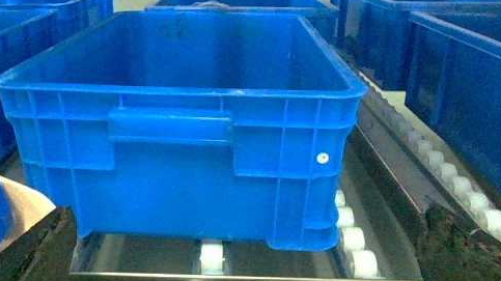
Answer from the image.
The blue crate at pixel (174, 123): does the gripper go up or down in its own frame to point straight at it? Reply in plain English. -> In the gripper frame, the vertical direction toward the blue crate at pixel (174, 123) is down.
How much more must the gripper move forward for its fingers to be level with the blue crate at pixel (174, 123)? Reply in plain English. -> The along-axis distance from the fingertips to the blue crate at pixel (174, 123) works out to 212 mm.
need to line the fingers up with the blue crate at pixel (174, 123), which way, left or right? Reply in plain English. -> Relative to the gripper, the blue crate at pixel (174, 123) is on the left.
